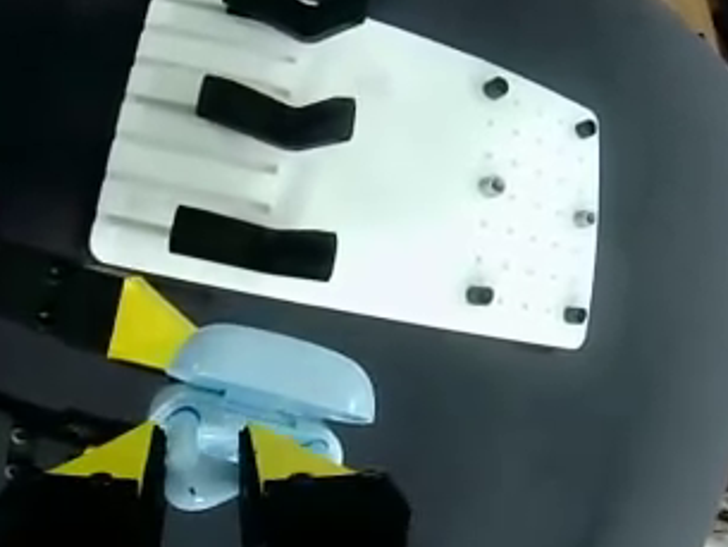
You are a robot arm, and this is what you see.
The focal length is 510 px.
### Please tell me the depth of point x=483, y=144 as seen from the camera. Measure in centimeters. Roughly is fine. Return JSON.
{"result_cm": 28}

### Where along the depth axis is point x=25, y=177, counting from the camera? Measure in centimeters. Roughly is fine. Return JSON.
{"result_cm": 19}

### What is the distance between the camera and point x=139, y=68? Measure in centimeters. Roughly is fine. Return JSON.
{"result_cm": 21}

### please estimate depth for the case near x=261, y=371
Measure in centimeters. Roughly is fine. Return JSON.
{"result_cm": 11}

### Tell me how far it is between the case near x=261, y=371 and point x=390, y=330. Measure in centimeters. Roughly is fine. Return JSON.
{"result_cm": 16}

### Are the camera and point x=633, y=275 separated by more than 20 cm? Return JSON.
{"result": true}

